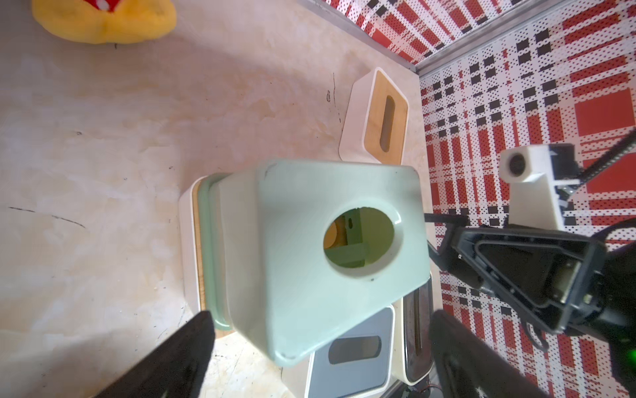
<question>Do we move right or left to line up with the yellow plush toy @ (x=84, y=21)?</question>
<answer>left</answer>
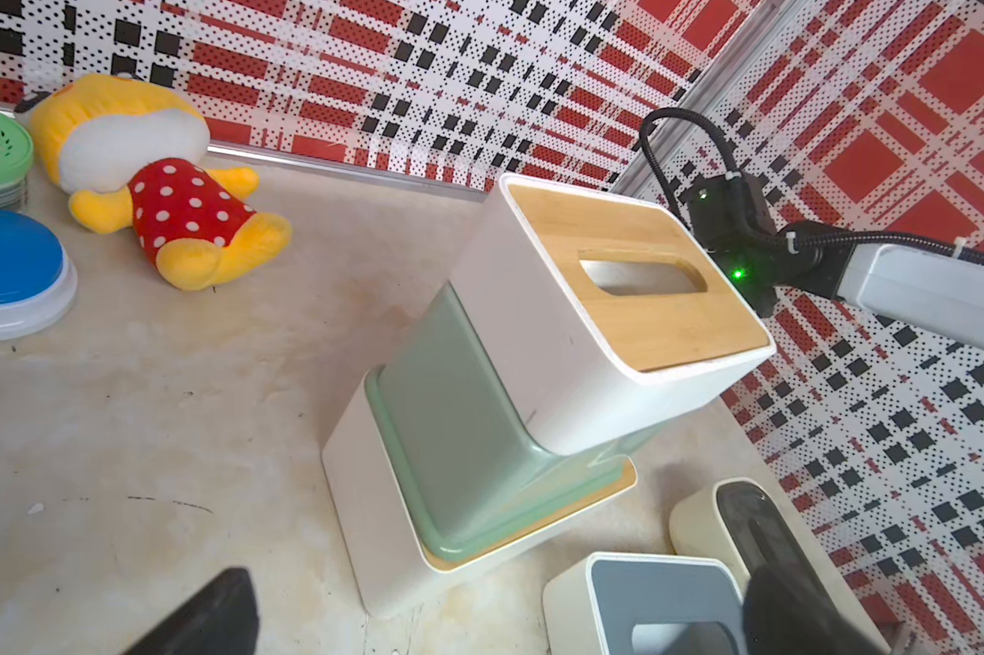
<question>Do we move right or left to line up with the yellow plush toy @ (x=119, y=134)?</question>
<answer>left</answer>
